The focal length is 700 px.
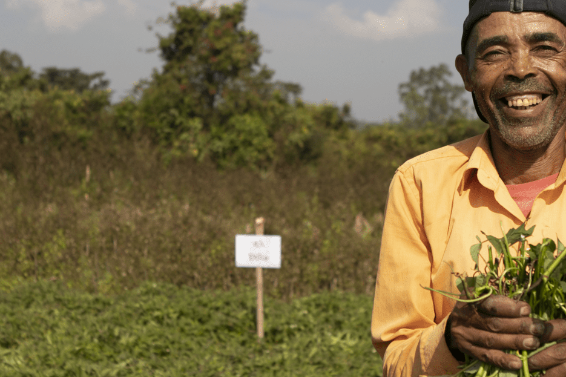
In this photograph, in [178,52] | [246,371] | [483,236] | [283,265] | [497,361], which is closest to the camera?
[497,361]

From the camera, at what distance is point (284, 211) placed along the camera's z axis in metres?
10.7

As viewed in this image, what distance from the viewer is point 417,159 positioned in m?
1.79

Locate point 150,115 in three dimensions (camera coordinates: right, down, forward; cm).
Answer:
(-299, -165, 1602)

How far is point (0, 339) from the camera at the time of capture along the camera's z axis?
229 inches

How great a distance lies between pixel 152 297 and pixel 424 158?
19.0 ft

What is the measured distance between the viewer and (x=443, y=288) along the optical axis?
1.65 m

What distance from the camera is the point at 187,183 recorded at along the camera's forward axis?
11913 millimetres

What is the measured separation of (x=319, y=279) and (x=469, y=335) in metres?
7.82

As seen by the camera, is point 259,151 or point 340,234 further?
point 259,151

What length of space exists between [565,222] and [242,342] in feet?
16.3

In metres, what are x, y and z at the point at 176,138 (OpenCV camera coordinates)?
(-2.37, -1.12, 15.82)

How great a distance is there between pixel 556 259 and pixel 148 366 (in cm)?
430

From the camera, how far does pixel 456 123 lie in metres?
25.3

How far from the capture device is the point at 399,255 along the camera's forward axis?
67.1 inches

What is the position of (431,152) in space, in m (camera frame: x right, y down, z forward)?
(0.39, -0.10, 1.84)

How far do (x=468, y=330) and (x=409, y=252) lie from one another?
461 mm

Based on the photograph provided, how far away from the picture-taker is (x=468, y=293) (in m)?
1.32

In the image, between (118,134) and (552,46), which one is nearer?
(552,46)

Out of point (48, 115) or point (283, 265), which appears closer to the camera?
point (283, 265)

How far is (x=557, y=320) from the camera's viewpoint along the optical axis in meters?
1.22

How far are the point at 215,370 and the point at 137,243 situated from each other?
168 inches

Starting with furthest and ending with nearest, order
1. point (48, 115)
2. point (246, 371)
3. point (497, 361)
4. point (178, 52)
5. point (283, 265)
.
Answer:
1. point (178, 52)
2. point (48, 115)
3. point (283, 265)
4. point (246, 371)
5. point (497, 361)
